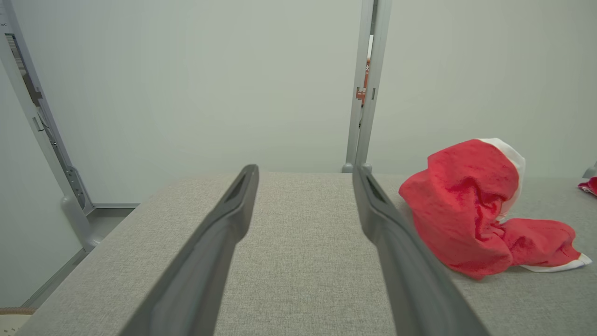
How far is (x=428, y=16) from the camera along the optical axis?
24.07 inches

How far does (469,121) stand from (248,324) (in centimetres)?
86.2

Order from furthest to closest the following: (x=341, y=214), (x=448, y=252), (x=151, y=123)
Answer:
1. (x=151, y=123)
2. (x=341, y=214)
3. (x=448, y=252)

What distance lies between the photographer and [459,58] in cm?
65.9

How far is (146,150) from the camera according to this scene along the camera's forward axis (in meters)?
0.752

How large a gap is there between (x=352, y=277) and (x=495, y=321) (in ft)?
0.458

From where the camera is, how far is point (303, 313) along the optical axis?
0.716 ft

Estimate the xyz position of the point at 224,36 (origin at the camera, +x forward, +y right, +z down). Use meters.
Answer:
(0.623, -0.206, -0.348)

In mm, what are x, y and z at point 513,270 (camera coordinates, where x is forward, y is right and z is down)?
(255, 252, 129)

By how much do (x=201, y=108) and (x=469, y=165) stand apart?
693mm

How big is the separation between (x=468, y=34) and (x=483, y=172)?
2.069 ft

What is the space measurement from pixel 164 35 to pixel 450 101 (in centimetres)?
87.5

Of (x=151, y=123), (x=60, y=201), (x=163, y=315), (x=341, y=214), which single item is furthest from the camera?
(x=151, y=123)

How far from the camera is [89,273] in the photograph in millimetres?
266

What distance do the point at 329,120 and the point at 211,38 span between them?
41.8cm

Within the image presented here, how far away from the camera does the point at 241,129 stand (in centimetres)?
73.8

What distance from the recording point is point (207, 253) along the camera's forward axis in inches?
2.50

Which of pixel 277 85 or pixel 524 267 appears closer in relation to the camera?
pixel 524 267

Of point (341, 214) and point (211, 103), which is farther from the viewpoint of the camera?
point (211, 103)

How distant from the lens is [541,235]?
0.255 m

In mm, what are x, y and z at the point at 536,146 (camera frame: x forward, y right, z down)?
(789, 862, -55)

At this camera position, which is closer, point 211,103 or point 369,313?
point 369,313

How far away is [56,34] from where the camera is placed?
591 mm
